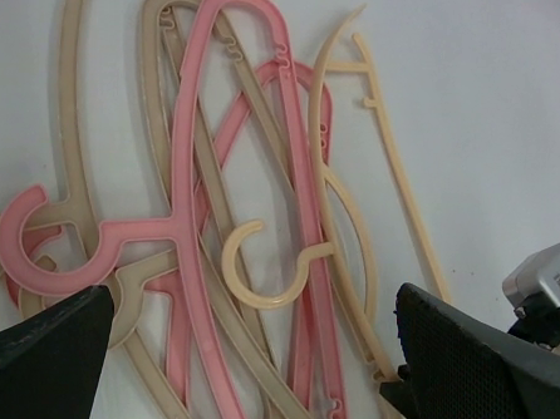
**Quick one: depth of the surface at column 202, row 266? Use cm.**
35.4cm

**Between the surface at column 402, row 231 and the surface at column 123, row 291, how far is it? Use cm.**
24.7cm

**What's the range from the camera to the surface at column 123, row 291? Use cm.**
32.6cm

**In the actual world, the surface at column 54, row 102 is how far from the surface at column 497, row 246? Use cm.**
41.0cm

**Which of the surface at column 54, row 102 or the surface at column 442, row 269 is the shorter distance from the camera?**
the surface at column 54, row 102

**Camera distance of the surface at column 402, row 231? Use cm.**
44.3cm

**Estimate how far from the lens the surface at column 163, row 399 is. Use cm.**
32.4cm

